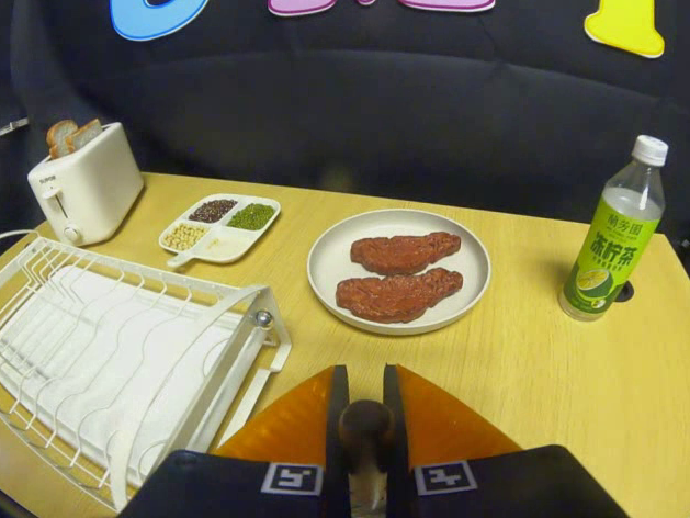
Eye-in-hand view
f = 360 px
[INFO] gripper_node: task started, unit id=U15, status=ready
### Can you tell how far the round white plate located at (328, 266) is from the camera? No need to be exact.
0.39 m

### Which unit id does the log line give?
U15

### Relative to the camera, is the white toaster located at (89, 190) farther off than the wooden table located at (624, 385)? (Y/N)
Y

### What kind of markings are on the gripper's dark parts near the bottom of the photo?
They carry black and white square marker patterns.

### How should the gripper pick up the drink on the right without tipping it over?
Grip it gently around the middle

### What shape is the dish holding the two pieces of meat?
It is round with a raised rim.

